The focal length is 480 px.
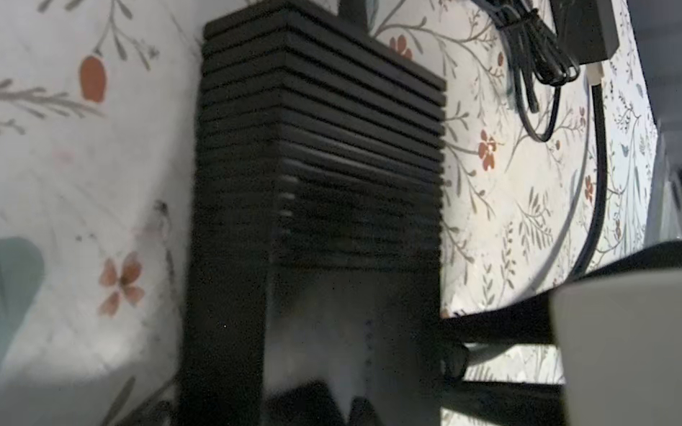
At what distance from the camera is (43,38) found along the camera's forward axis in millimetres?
78

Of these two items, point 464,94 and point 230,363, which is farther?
point 464,94

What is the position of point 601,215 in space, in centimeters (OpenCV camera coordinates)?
(17.4, -0.2, 37.1)

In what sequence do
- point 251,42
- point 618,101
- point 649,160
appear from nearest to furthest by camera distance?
point 251,42 → point 618,101 → point 649,160

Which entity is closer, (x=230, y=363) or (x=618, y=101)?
(x=230, y=363)

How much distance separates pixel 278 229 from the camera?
0.092 meters

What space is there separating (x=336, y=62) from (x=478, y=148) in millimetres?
135

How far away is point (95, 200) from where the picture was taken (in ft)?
0.284

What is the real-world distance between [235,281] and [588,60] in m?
0.301

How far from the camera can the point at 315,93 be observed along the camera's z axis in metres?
0.098

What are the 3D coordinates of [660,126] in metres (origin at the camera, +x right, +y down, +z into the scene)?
(0.359, -0.099, 0.621)

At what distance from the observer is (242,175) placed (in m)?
0.096

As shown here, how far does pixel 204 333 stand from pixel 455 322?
3.55 inches

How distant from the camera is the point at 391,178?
121 mm

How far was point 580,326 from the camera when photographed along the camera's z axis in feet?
0.224

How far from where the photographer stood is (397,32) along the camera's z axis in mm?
175

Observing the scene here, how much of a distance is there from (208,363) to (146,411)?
0.055ft

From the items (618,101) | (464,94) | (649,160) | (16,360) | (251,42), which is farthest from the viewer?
(649,160)

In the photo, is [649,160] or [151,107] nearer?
[151,107]

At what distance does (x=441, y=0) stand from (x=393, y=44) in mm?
47

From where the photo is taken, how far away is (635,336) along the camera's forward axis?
6.2 cm

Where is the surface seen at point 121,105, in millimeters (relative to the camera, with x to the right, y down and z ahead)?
(-45, -20, 91)
